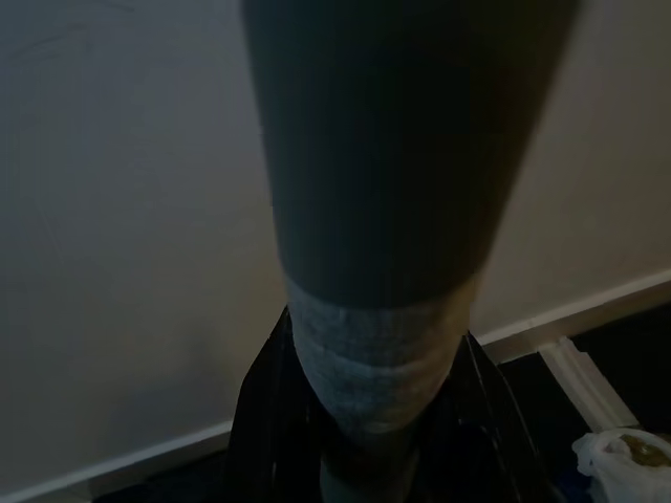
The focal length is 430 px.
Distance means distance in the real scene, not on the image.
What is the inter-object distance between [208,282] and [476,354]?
41.4 cm

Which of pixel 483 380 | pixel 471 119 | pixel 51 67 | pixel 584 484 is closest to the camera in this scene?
pixel 471 119

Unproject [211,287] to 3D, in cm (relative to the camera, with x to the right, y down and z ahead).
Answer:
(-13.7, 4.0, 46.1)

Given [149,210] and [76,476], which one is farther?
[76,476]

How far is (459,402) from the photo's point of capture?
0.06 metres

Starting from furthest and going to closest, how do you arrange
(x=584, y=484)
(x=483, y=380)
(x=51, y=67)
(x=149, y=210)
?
1. (x=584, y=484)
2. (x=149, y=210)
3. (x=51, y=67)
4. (x=483, y=380)

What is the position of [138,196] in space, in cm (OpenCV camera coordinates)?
(-17.4, -4.7, 37.1)

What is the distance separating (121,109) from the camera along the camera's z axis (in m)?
0.32

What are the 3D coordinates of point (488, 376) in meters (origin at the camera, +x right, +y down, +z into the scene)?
(0.025, 0.021, 0.070)

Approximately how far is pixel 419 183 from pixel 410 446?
47mm

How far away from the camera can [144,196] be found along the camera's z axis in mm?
373

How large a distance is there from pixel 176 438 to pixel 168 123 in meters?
0.53

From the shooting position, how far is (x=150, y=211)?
0.38 metres

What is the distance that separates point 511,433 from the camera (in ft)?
0.21

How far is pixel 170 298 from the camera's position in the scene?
0.46 metres

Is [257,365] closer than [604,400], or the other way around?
[257,365]

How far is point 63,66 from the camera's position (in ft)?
0.97

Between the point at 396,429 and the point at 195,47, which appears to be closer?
the point at 396,429

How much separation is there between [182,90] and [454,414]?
328mm

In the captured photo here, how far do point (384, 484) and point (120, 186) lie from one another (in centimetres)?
35.7

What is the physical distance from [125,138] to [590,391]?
792mm

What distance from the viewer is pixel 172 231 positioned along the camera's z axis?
403mm

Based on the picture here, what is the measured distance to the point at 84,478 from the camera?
2.187 ft
